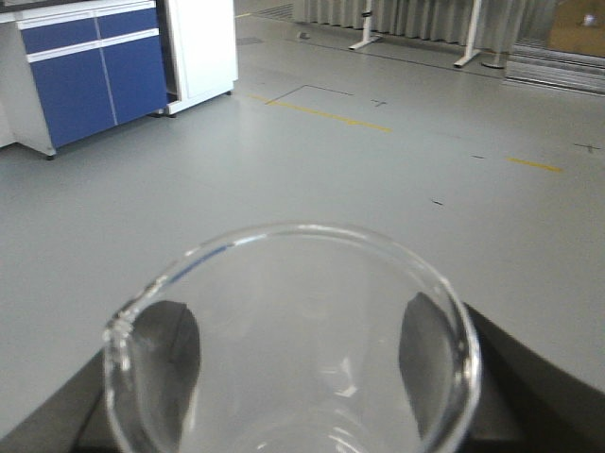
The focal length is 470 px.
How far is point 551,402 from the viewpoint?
77 millimetres

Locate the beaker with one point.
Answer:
[293, 329]

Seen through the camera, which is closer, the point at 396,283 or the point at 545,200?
the point at 396,283

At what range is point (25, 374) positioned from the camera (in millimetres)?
1325

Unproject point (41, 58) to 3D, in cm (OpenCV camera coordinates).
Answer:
(-119.9, -70.1, 217.1)

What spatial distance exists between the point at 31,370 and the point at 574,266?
6.188ft

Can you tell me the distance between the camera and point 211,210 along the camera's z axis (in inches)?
81.49

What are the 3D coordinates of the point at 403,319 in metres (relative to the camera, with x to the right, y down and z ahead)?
(0.026, 0.028, 0.118)

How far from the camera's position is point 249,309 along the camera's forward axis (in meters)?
0.126

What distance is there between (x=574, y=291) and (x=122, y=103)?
2361 mm

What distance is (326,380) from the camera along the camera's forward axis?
0.159 m

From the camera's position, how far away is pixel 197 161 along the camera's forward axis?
247.1 cm

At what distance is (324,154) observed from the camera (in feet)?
8.497

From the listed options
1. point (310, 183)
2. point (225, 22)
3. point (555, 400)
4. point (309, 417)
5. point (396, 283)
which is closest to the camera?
point (555, 400)

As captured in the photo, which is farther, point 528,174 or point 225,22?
point 225,22

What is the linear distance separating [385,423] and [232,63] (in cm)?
338.4

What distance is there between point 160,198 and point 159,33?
4.032 ft

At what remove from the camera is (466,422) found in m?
0.084
